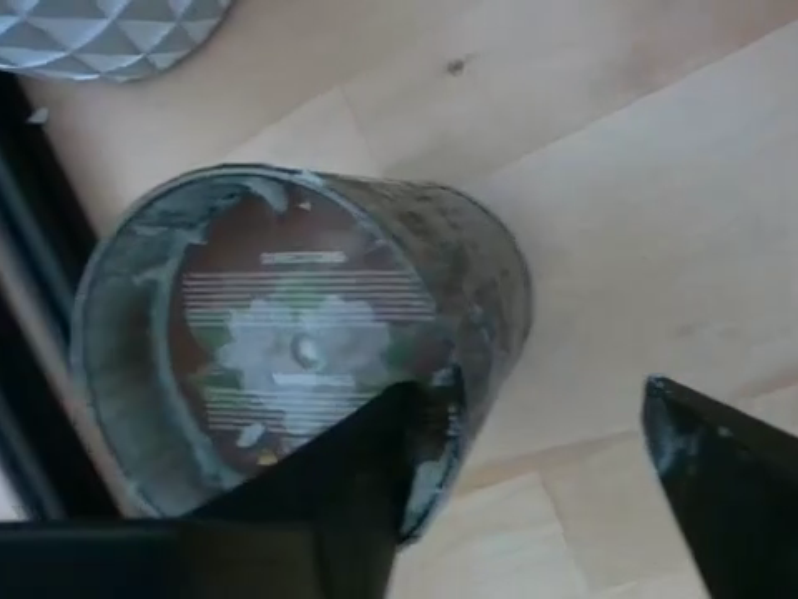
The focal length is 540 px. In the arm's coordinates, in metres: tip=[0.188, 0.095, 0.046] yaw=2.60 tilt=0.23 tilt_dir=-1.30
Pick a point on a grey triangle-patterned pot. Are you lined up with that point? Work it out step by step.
Grey triangle-patterned pot: pixel (115, 40)
Where the gripper would land: (542, 330)
Gap right in the picture ~ -0.120 m
Gap up in the picture ~ 0.084 m
Picture right, in the arm's axes = (cos(yaw), sin(yaw)) = (cos(2.60), sin(2.60)) = (-0.857, 0.516)
Picture up, in the arm's axes = (-sin(yaw), cos(yaw)) = (-0.516, -0.857)
Move = gap right * picture right + gap up * picture up = -0.120 * (-0.857, 0.516) + 0.084 * (-0.516, -0.857) = (0.059, -0.134) m
New position = tip + move = (0.188, 0.095) + (0.059, -0.134) = (0.247, -0.039) m
Distance to move = sqrt(0.059**2 + (-0.134)**2) = 0.146 m
Lined up (within 0.02 m)? 0.146 >= 0.02, so no
